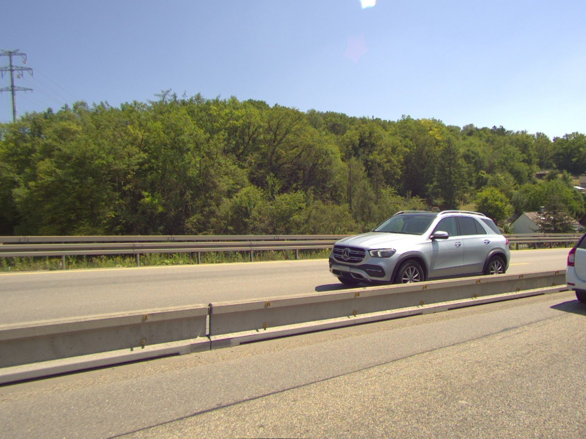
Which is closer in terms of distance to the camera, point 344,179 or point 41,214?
point 41,214

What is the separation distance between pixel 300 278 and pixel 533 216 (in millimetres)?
79853

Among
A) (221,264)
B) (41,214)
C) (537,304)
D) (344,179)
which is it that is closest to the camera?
(537,304)

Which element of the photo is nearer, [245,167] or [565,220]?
[245,167]

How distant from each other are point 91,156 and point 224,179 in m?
21.1

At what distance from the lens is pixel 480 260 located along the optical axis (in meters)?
8.75

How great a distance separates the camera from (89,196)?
175 feet

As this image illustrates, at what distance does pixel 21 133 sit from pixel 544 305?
81655 mm

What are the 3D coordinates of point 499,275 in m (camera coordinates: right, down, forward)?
(4.15, 1.09, 7.49)

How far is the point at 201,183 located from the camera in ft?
201

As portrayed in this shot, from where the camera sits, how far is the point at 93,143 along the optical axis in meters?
53.1

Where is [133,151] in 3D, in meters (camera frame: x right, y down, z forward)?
(-23.91, -9.80, 53.15)

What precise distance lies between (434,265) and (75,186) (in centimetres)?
5426

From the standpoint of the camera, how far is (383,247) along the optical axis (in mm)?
8077

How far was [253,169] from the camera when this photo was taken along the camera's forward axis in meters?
68.3

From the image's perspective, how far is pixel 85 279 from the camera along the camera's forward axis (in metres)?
7.98

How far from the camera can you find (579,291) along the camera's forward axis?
630 cm

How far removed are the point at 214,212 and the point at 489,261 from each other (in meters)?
45.8

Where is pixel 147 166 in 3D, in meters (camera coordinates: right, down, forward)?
(-25.13, -8.74, 60.91)

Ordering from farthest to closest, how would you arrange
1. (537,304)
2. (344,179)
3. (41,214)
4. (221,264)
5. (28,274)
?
(344,179) > (41,214) > (221,264) > (28,274) > (537,304)

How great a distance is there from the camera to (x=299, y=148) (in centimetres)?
6556

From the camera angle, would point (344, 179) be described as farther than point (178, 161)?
Yes

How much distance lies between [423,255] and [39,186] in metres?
60.0
